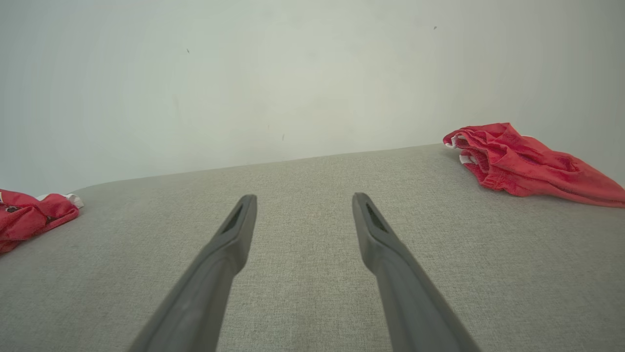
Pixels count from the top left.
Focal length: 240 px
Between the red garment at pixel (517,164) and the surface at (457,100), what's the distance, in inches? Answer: 14.6 inches
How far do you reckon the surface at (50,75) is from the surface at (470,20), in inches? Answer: 42.2 inches
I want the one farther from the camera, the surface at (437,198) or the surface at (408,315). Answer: the surface at (437,198)
